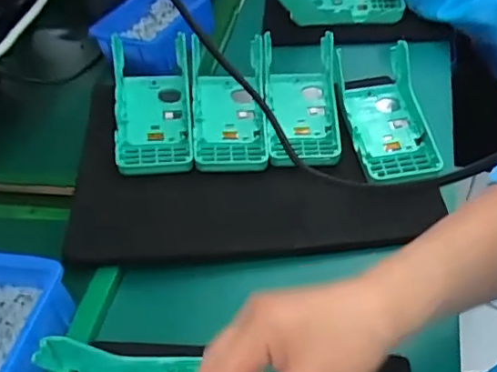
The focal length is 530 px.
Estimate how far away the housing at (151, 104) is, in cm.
55.3
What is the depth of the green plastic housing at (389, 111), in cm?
54.3
